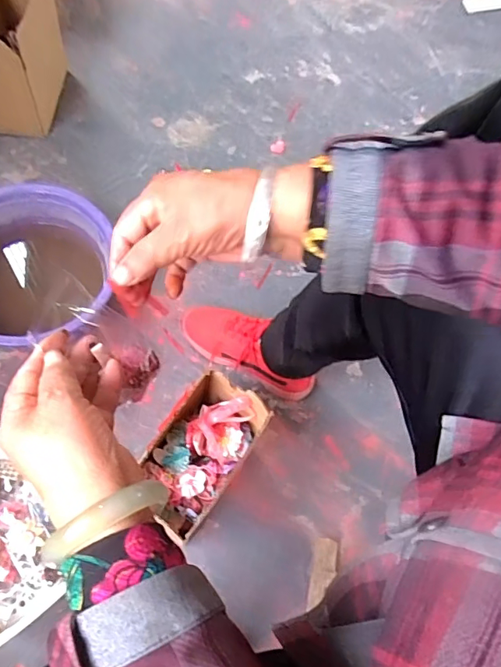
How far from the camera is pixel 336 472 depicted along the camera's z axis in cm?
78.0

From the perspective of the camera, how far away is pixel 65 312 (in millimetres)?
915

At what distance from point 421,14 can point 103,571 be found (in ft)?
4.89

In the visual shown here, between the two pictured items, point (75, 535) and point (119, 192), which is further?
point (119, 192)

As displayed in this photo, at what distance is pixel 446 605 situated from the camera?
8.59 inches

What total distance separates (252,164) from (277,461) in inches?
24.63

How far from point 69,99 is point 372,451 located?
3.069ft

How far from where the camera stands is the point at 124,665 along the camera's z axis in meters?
0.19

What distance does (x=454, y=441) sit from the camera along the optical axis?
42.0cm

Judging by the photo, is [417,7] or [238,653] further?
[417,7]

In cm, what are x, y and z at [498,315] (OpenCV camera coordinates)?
(16.3, -0.4, 36.7)

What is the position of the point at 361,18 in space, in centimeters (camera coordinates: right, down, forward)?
(23.0, -68.8, 134.5)

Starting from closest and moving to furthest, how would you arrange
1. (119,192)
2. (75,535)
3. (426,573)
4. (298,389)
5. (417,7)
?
(75,535) < (426,573) < (298,389) < (119,192) < (417,7)

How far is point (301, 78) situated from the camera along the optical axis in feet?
4.01

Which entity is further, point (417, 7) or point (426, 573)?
point (417, 7)

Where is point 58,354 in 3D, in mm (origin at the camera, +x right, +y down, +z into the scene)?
(-123, 17, 296)

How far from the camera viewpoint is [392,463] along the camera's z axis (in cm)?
79.9

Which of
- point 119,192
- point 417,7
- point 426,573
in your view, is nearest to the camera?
point 426,573

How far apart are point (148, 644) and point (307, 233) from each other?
0.26m

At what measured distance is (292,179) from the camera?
33.6 centimetres

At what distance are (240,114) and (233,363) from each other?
58.3 centimetres

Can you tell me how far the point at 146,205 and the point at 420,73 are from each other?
110.4cm

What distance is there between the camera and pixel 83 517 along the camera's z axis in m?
0.22
